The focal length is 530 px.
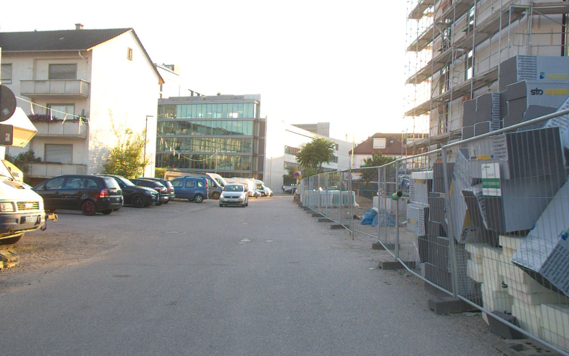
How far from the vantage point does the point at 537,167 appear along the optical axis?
4650 millimetres

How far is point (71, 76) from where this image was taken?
3824 cm

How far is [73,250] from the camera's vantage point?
11.2 meters

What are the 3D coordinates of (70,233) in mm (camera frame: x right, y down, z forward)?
(-6208, 1543, 15259)

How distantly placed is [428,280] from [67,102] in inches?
1391

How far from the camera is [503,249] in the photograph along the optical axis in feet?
18.6

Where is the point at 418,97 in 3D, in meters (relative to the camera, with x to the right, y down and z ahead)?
(7.91, -4.52, 31.23)

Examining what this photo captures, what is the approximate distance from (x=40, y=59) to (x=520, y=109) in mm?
38141

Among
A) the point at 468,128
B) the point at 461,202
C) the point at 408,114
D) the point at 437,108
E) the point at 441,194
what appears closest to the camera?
the point at 461,202

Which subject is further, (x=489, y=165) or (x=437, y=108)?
(x=437, y=108)

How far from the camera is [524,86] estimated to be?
6976mm

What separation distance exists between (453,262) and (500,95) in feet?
8.31

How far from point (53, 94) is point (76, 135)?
11.0ft

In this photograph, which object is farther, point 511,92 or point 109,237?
point 109,237

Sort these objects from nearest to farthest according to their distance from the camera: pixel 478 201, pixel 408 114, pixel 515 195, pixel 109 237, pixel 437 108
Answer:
1. pixel 515 195
2. pixel 478 201
3. pixel 109 237
4. pixel 437 108
5. pixel 408 114

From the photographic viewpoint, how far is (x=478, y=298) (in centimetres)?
635

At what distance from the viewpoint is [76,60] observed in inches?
1495

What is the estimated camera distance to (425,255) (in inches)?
312

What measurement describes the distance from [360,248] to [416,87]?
77.4ft

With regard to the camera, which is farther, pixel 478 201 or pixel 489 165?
pixel 478 201

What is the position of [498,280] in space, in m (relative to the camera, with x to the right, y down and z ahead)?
(2.34, 1.06, 5.75)

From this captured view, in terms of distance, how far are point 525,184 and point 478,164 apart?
71cm

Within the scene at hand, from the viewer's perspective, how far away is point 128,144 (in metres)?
42.0
